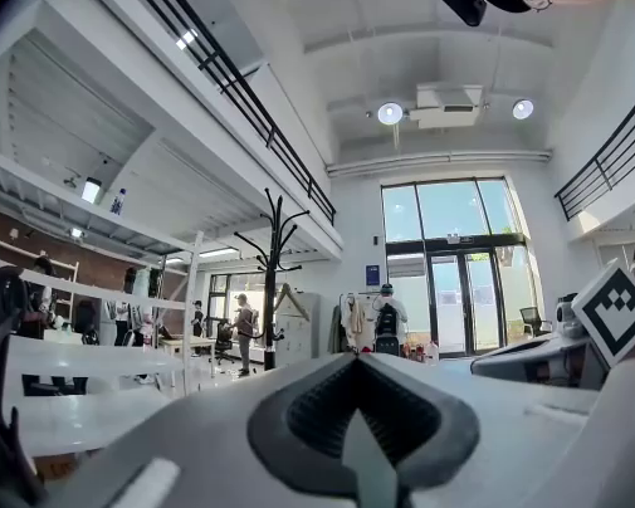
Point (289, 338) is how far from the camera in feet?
~12.3 feet
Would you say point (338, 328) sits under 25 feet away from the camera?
yes
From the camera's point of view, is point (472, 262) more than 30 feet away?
no
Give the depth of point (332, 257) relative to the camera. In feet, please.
~13.5 feet
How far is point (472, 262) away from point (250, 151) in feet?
~14.7 feet
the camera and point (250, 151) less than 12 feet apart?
yes
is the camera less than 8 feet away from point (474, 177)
no
